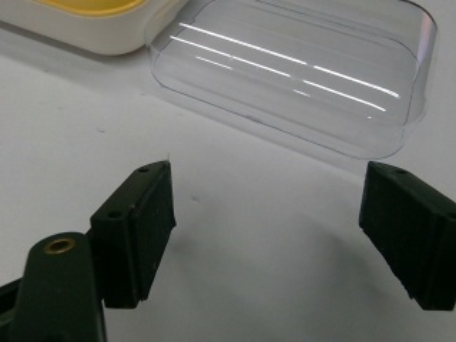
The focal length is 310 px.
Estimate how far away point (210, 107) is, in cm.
14.6
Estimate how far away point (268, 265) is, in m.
0.11
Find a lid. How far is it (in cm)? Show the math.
Pixel: (317, 69)
Endpoints: (157, 79), (426, 79)
Size in the image = 426 - 157 = 269 px
Physical size ≈ 14.0 cm
Distance from the camera = focal length · physical size / size in the image = 310 · 14.0 / 269 = 16.1 cm
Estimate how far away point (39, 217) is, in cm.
11.3
